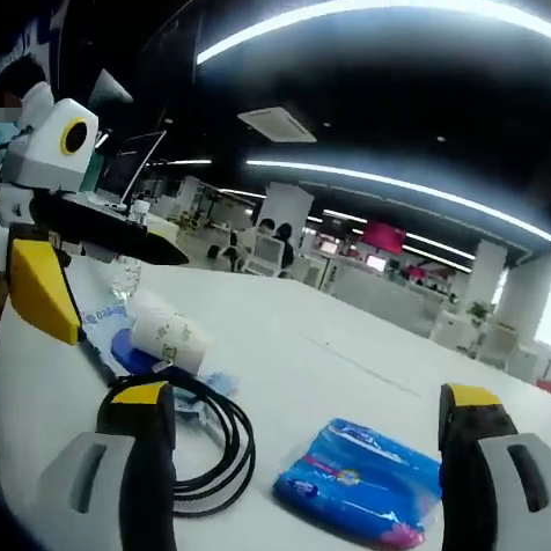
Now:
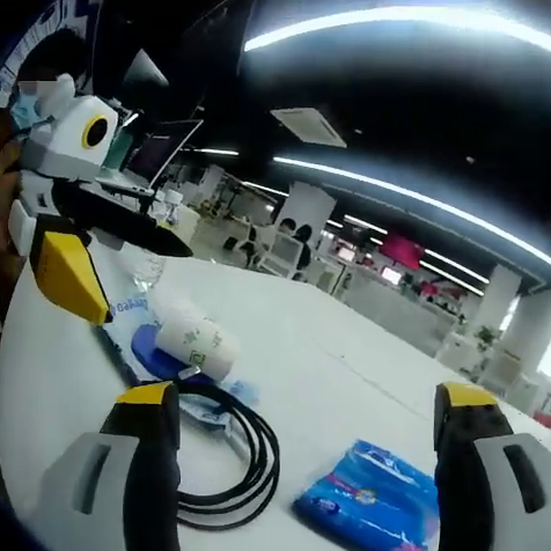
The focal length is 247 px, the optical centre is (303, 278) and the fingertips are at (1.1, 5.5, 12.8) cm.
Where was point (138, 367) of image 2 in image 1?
[116, 366]
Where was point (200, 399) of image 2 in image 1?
[177, 391]
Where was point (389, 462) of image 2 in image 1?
[368, 438]
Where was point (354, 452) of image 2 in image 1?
[329, 430]
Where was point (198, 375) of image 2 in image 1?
[171, 368]
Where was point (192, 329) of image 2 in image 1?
[163, 325]
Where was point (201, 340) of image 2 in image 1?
[171, 334]
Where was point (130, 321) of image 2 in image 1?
[109, 326]
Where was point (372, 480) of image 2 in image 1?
[354, 460]
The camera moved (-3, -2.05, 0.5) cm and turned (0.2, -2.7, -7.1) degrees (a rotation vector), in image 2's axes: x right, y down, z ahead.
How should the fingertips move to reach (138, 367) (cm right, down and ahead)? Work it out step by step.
Same point in image 1: (116, 366)
Lens distortion: too large to triangulate
Depth by eye ≈ 19.2 cm
Right of the camera ≈ -16.4 cm
Down from the camera ≈ 8.8 cm
From the fingertips = (right, down, depth) - fingertips = (-16.4, 8.8, 19.2) - (1.1, 5.5, 12.8) = (-17.5, 3.3, 6.4) cm
If I closed now, would that point be between the fingertips? no
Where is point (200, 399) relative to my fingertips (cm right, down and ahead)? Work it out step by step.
Same point in image 1: (177, 391)
Lens distortion: too large to triangulate
Depth by eye ≈ 20.8 cm
Right of the camera ≈ -10.2 cm
Down from the camera ≈ 12.0 cm
From the fingertips = (right, down, depth) - fingertips = (-10.2, 12.0, 20.8) - (1.1, 5.5, 12.8) = (-11.3, 6.5, 8.0) cm
If I closed now, would that point be between the fingertips? no
